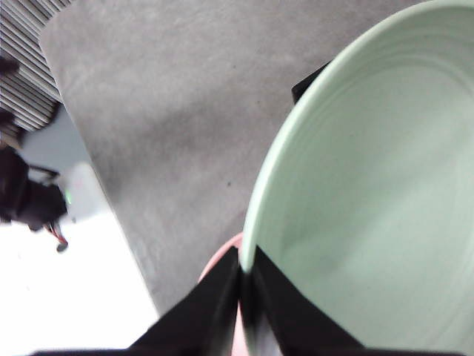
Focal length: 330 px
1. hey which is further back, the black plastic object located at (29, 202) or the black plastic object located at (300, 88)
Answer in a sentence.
The more distant is the black plastic object located at (29, 202).
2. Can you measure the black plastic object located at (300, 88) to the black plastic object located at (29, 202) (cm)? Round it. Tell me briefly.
Somewhere around 37 centimetres.
